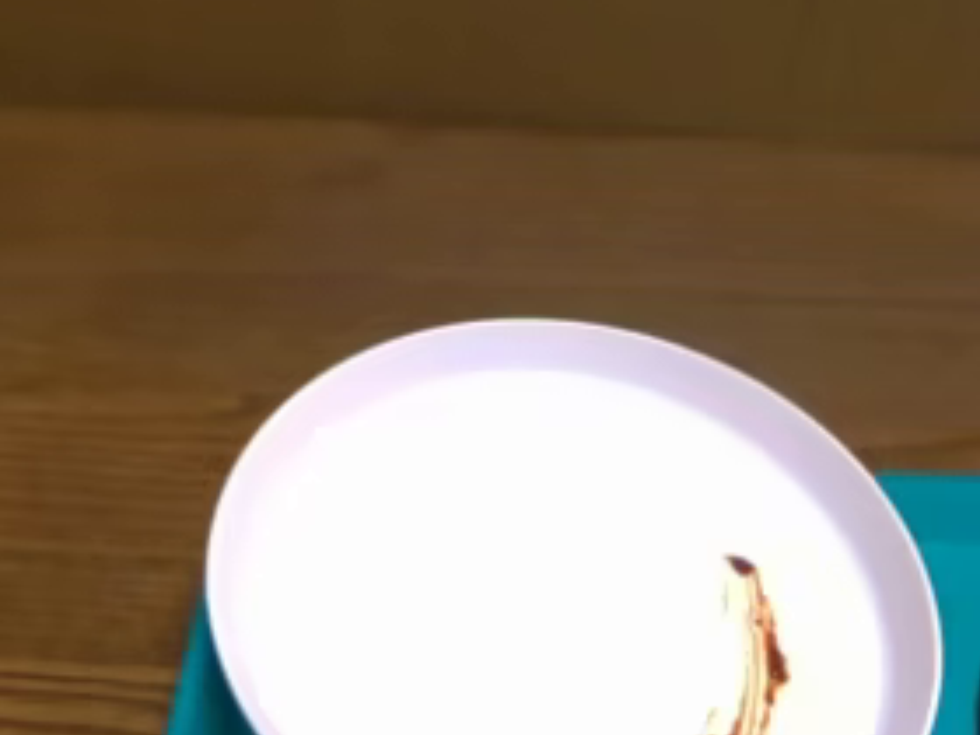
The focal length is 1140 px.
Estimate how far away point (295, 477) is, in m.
0.318
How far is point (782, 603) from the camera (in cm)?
30.5
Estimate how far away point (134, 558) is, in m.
0.334
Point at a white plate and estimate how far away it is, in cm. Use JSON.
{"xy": [502, 498], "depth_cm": 33.7}
